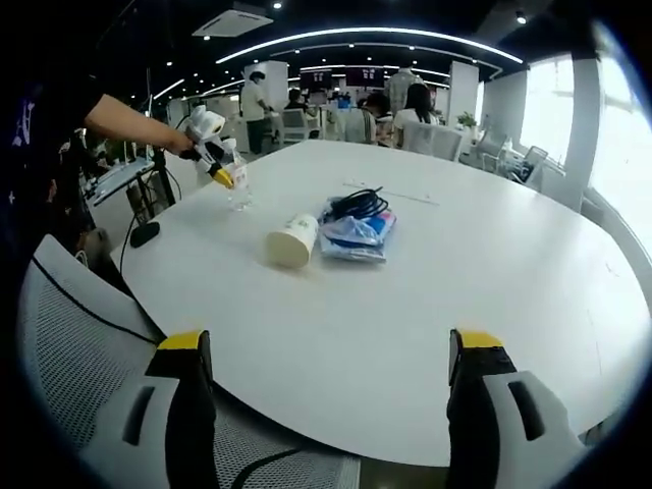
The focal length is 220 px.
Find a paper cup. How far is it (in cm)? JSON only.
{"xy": [290, 245], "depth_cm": 31.6}
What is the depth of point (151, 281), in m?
0.294
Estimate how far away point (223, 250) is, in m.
0.372
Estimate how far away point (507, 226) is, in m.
0.440
